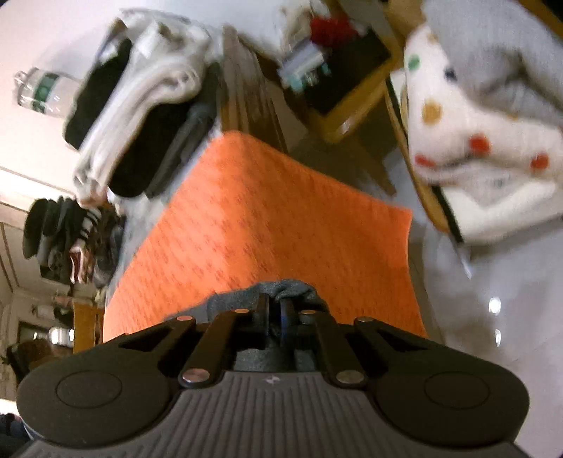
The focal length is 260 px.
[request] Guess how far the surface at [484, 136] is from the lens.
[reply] Relative to the camera, the surface at [484, 136] sits at a depth of 0.239 meters.
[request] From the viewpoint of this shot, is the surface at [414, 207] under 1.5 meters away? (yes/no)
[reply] yes
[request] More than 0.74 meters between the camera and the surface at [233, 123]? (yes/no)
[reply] no
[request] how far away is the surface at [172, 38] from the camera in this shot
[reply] The camera's distance to the surface at [172, 38] comes out to 0.309 meters.
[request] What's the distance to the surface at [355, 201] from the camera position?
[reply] The camera depth at the surface at [355, 201] is 0.454 meters.
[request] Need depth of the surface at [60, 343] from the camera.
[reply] Seen from the camera, the surface at [60, 343] lies at a depth of 3.261 meters.
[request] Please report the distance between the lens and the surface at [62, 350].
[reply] From the viewpoint of this photo, the surface at [62, 350] is 3.172 meters away.
